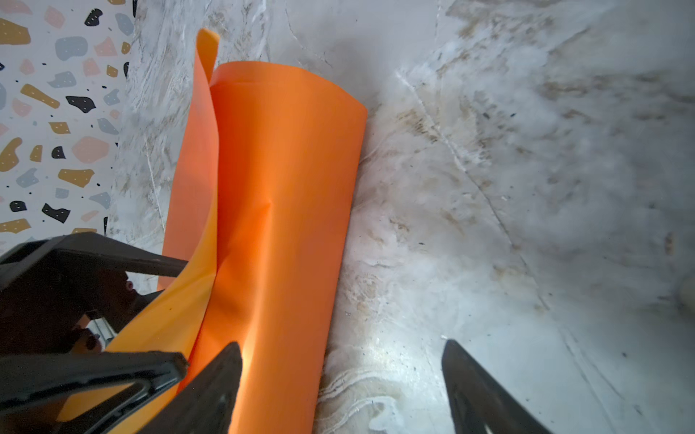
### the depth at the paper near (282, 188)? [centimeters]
I'd estimate 13.6 cm.

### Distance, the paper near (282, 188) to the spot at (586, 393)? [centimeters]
Roughly 17.6 cm.

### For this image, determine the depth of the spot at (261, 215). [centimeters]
Depth: 13.5 cm.

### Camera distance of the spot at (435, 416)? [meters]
The depth is 0.150 m.

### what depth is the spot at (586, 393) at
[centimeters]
The camera is 11.5 cm from the spot at (586, 393).

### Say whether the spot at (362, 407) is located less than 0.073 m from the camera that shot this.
nope

